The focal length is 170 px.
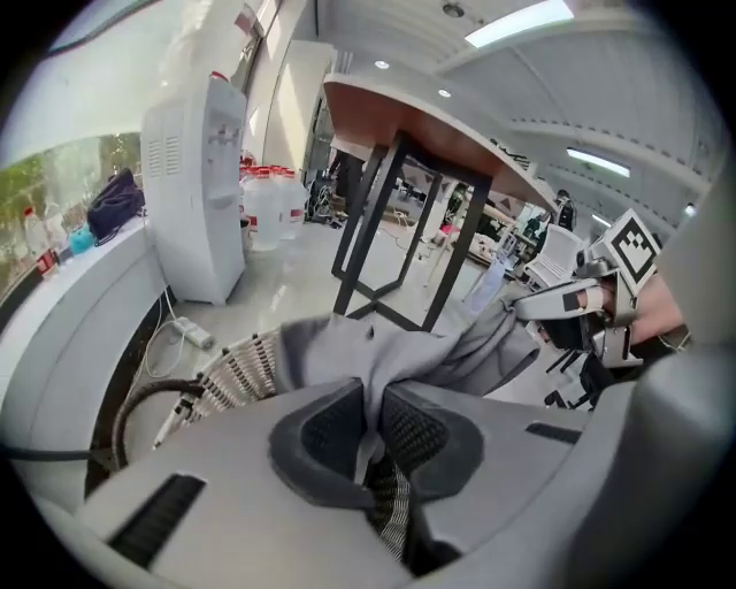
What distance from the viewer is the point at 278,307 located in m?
0.743

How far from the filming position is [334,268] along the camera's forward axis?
3.365 ft

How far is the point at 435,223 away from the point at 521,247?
8.019 feet

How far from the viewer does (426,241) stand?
225.6cm

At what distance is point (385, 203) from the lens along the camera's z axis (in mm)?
456

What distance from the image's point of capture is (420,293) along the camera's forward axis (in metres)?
1.162

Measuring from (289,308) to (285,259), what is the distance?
0.455 meters

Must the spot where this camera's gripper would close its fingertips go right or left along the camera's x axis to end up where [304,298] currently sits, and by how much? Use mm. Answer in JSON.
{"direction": "left", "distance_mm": 313}

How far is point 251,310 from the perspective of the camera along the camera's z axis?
2.242 ft

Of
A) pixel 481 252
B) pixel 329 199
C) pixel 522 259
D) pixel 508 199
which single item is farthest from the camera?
pixel 522 259

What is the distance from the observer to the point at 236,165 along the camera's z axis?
501mm

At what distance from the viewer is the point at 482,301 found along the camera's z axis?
82.3 centimetres

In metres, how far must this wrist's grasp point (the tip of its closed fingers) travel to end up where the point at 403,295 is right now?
1.007

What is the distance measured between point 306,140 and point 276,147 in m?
0.297

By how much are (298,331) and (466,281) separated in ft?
5.820

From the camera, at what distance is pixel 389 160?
1.248ft

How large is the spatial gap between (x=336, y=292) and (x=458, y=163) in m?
0.789

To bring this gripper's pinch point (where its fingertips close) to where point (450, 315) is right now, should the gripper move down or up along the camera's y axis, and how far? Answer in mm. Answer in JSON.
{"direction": "down", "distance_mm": 88}

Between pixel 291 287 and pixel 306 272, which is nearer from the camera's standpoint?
pixel 291 287

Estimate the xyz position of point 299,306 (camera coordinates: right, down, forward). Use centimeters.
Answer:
(-31.1, 5.9, 78.6)

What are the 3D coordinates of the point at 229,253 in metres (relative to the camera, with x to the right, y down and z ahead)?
(-0.603, -0.180, 0.642)

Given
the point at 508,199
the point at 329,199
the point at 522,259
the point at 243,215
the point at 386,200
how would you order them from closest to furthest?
the point at 386,200 → the point at 508,199 → the point at 243,215 → the point at 329,199 → the point at 522,259

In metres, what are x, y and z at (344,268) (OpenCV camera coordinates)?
(-0.130, -0.158, 1.055)

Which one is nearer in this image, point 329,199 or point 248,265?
point 248,265

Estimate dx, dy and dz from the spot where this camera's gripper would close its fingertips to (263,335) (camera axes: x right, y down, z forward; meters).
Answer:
(-0.143, 0.002, 0.099)

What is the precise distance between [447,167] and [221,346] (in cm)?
101.2

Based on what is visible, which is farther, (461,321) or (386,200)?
(461,321)
